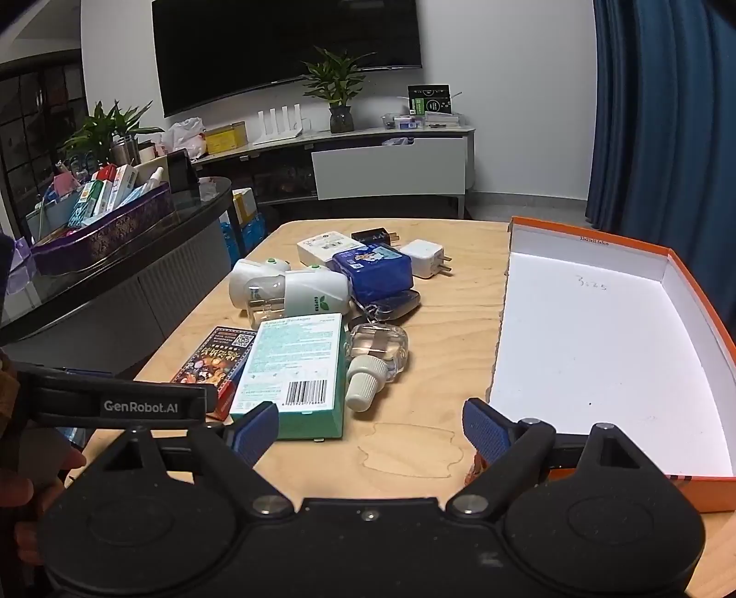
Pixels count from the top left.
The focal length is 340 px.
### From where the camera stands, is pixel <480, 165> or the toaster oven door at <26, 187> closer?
toaster oven door not visible

### Does the photo show a white charger?
yes

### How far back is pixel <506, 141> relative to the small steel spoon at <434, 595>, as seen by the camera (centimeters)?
not in this picture

### How far away does the TV cabinet at <368, 152> sit from the point where this was shot (centimeters)?
118.3 centimeters

